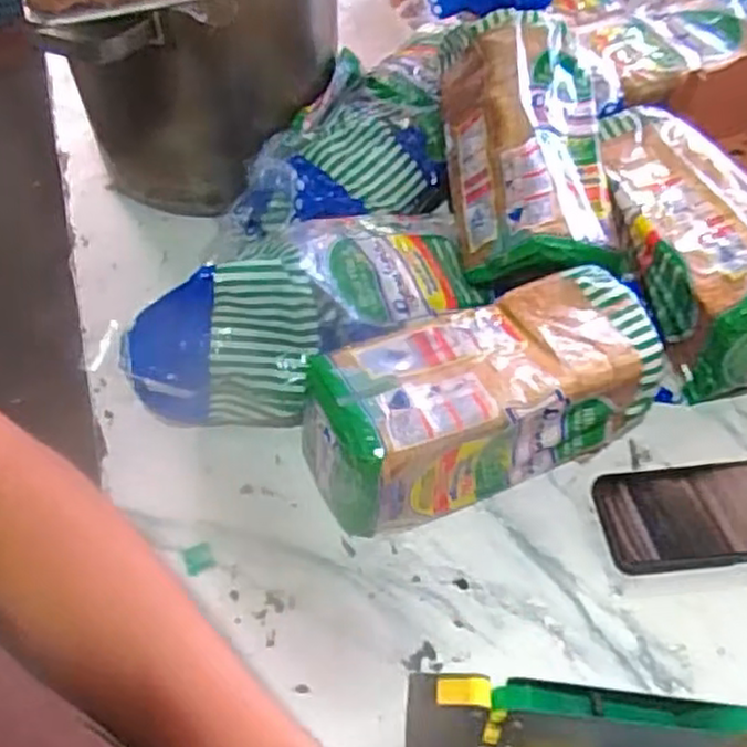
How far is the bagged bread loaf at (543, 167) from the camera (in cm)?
77.3
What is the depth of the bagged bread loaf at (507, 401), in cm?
64.2
